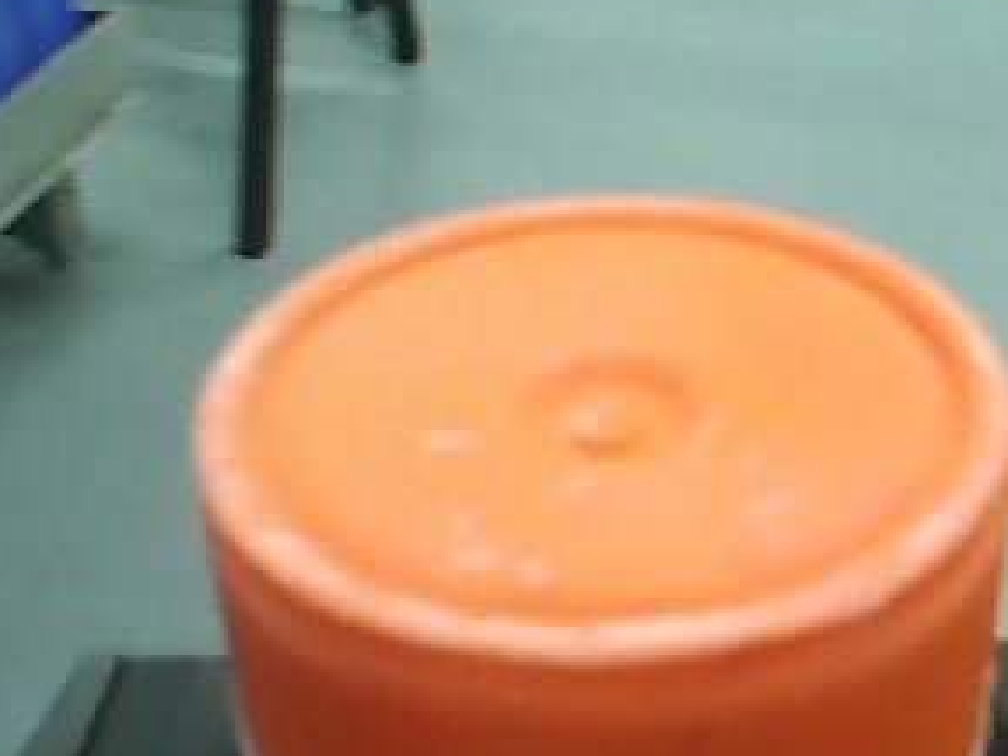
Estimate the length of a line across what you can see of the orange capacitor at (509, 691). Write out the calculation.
Physical size ~ 3.9 cm
Opposite edges: (232, 691), (992, 691)
Apparent size = 992 - 232 = 760 px
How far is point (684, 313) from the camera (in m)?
0.097
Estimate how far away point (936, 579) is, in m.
0.081
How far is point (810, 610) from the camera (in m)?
0.079
